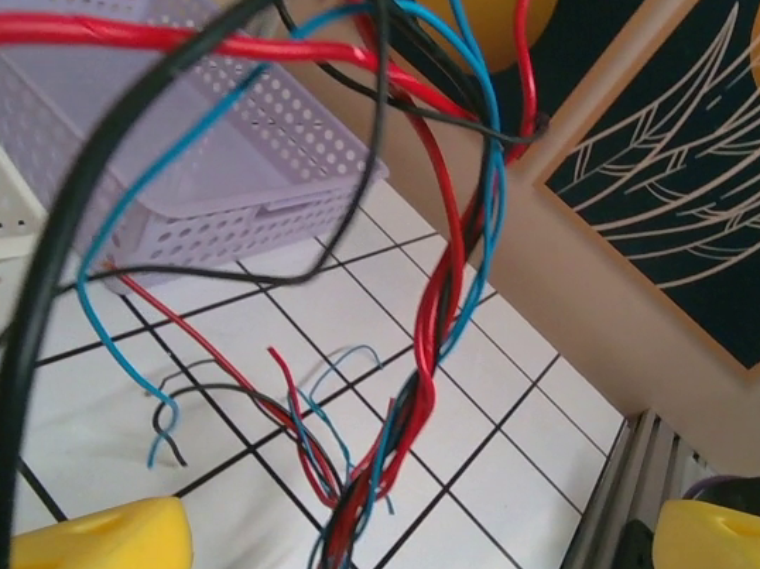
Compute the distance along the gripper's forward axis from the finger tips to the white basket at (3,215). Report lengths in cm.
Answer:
18.8 cm
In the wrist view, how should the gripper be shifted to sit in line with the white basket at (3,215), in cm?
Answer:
19.7 cm to the left; 0.2 cm up
